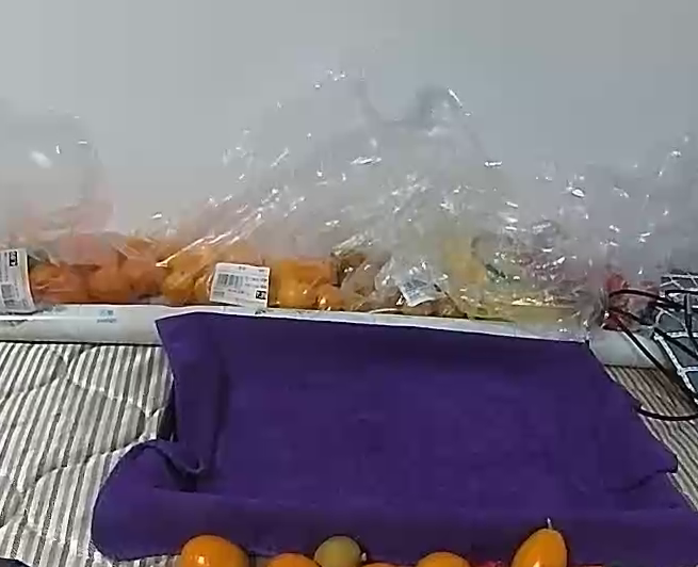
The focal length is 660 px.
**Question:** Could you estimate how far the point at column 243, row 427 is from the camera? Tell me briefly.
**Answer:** It's 44.0 cm away.

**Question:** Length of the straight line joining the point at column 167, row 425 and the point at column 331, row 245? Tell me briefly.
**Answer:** Somewhere around 27.3 cm.

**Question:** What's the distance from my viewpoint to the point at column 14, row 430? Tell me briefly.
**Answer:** It's roughly 41.6 cm from the lens.

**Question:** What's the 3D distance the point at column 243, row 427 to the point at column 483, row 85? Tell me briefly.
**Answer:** Around 42.0 cm.

